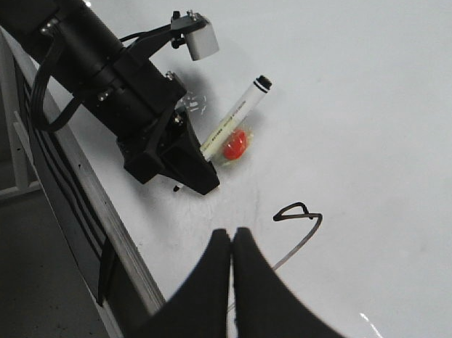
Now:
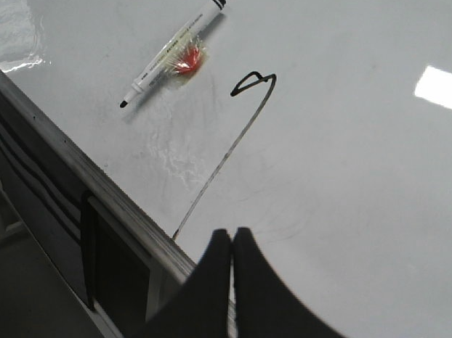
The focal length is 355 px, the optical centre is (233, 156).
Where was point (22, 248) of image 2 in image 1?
[42, 203]
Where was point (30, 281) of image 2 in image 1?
[44, 237]
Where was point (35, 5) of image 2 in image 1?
hidden
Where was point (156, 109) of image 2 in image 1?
[197, 204]
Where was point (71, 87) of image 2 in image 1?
hidden
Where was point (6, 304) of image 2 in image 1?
[20, 255]
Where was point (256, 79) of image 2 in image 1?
[302, 212]
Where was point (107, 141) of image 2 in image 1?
[146, 218]
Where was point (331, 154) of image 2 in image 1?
[360, 324]
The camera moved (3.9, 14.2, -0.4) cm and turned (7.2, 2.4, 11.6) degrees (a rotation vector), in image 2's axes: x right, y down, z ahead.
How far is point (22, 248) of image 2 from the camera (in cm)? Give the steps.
Match in image 1: (42, 203)
Lens distortion: small
Corrected for the turn = (42, 203) rotated by (-7.2, -2.4, -11.6) degrees = (35, 292)
Disparity in y = 292 - 248 = 44 px
Pixels from centre = 292 - 156 = 136 px
Depth = (focal length * move down - pixels from centre * move ahead) / disparity = (355 * 14.2 - 136 * (-0.4)) / 44 = (5041 - (-54.4)) / 44 = 5095.4 / 44 = 115.8 cm
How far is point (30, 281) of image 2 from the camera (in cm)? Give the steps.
Match in image 1: (44, 237)
Lens distortion: small
Corrected for the turn = (44, 237) rotated by (-7.2, -2.4, -11.6) degrees = (42, 329)
Disparity in y = 329 - 281 = 48 px
Pixels from centre = 329 - 156 = 173 px
Depth = (focal length * move down - pixels from centre * move ahead) / disparity = (355 * 14.2 - 173 * (-0.4)) / 48 = (5041 - (-69.2)) / 48 = 5110.2 / 48 = 106.5 cm
